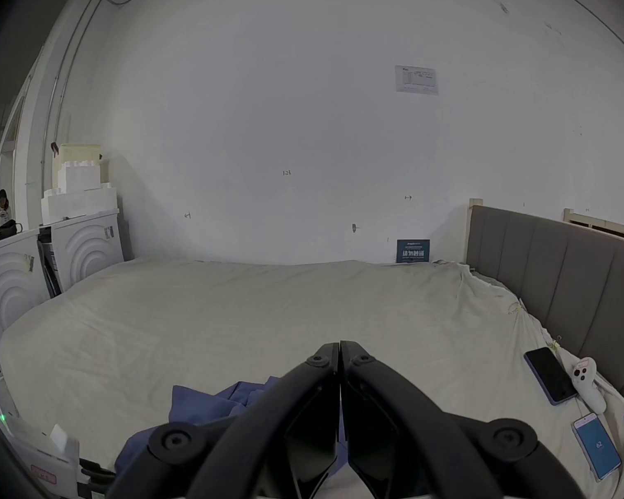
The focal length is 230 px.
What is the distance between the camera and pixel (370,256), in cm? 118.0
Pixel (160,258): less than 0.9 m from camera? No.
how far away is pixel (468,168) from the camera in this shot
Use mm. 974
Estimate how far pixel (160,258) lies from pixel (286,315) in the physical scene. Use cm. 106.4
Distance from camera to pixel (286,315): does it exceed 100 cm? No.
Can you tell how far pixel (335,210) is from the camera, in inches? 45.4
